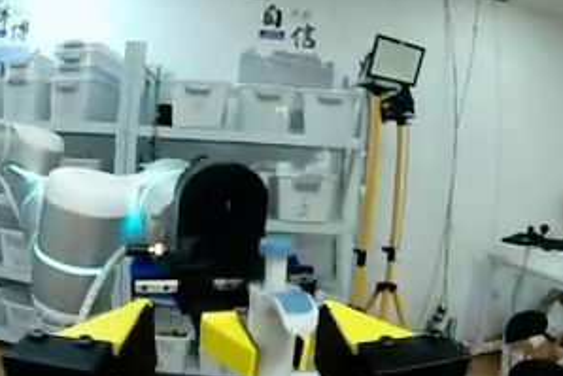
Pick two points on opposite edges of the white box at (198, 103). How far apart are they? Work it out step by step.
Physical size ≈ 26.6 cm
Endpoints: (172, 103), (227, 103)
Size in pixels = 227 - 172 = 55 px
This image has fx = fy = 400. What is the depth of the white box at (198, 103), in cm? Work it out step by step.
Distance from the camera = focal length × physical size / size in pixels = 400 × 26.6 / 55 = 193.5 cm
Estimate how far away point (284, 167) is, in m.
1.86
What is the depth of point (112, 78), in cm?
213.0
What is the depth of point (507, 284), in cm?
235.0
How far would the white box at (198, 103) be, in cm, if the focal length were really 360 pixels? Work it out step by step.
Distance from the camera = focal length × physical size / size in pixels = 360 × 26.6 / 55 = 174.1 cm
